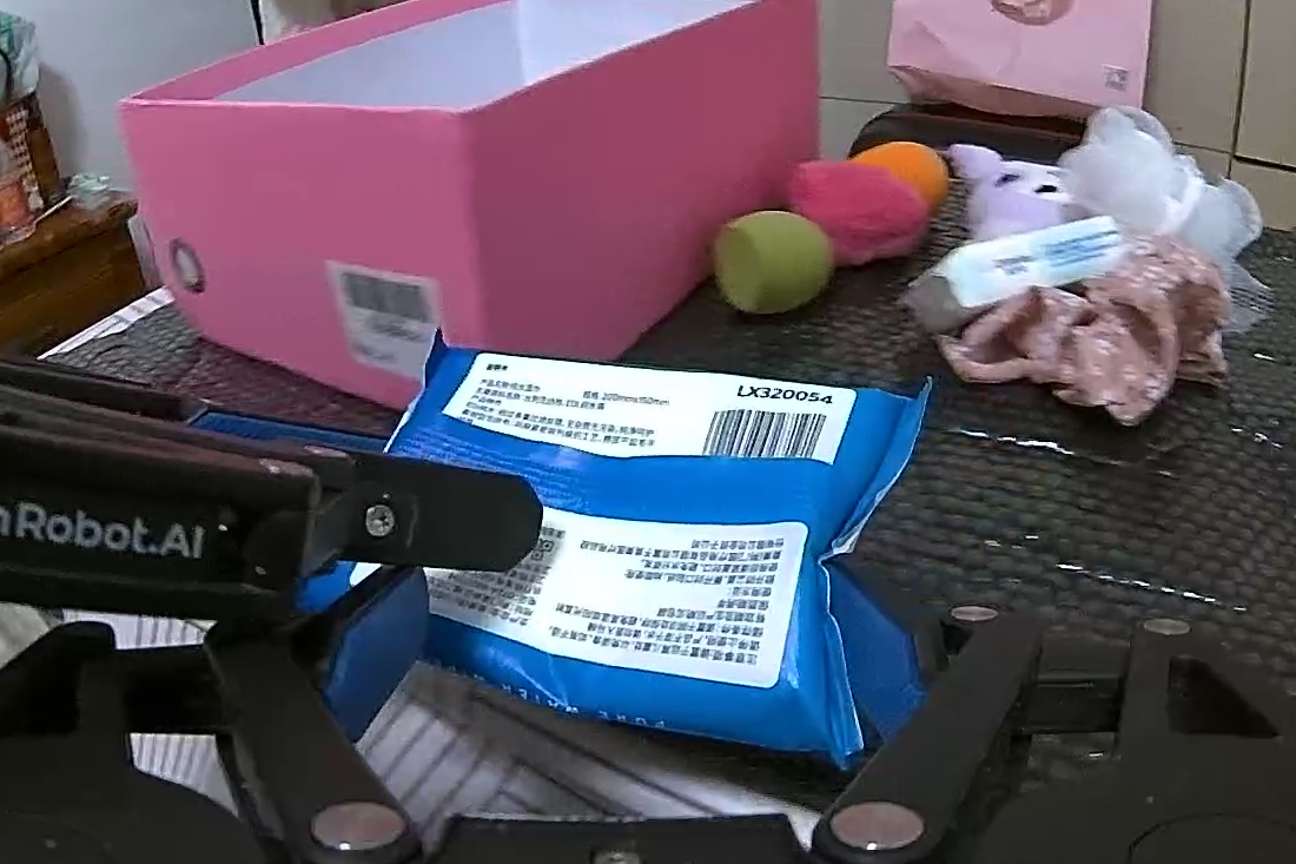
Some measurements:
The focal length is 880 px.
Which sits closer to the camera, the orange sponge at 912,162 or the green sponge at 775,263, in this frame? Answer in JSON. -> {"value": "green sponge"}
